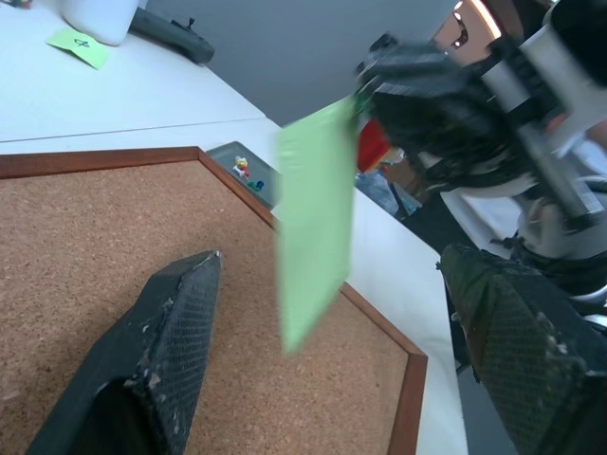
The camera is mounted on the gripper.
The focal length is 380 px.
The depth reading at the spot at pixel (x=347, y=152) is 5.8 in.
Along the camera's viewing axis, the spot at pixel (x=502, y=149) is 5.8 in out.
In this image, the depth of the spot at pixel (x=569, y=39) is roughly 5.5 in.
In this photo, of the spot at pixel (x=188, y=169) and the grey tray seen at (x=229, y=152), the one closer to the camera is the spot at pixel (x=188, y=169).
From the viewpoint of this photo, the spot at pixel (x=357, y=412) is 9.0 in away.
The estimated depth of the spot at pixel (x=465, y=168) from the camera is 6.2 in.
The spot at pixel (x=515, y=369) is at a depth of 2.7 in.
